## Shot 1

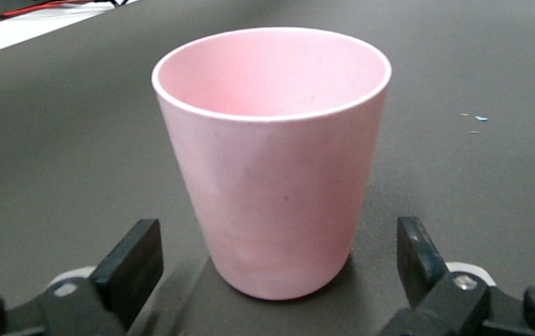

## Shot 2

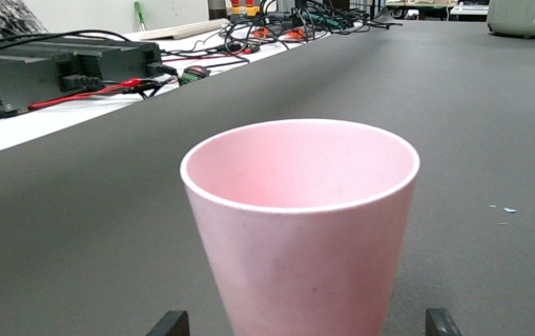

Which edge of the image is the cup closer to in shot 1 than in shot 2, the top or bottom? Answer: top
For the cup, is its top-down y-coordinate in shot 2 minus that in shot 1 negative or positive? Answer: positive
